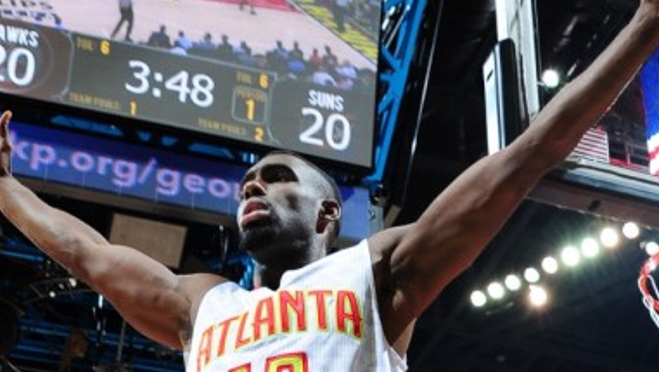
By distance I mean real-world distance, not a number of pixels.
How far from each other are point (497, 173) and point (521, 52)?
11.4ft

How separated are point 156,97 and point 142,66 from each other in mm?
217

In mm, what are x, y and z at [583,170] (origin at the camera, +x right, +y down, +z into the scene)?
(1159, -71, 5661)

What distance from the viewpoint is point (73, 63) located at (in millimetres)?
7316

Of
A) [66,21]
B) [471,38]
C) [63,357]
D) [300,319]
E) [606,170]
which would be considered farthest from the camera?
[471,38]

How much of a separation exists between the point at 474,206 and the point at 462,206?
1.0 inches

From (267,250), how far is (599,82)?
0.82 metres

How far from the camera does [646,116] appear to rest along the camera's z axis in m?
6.46

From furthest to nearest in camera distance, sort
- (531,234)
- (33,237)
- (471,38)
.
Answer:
(531,234) > (471,38) > (33,237)

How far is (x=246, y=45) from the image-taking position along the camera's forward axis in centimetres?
780

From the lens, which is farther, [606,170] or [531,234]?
[531,234]

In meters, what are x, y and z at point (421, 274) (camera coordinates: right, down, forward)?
(0.20, 0.19, 2.63)

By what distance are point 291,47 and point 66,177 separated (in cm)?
171

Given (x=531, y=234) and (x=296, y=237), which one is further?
(x=531, y=234)

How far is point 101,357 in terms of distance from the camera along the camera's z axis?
9128 mm

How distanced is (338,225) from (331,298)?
41 cm

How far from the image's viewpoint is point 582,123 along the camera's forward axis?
2599 mm

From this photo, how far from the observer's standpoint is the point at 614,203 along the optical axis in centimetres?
583

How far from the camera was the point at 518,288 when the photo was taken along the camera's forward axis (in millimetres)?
13768

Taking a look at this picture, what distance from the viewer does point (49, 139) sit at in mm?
7276

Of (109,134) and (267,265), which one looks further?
(109,134)

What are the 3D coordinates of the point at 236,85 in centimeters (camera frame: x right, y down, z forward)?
(-58, -62, 762)

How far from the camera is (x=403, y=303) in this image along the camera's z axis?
2635 millimetres
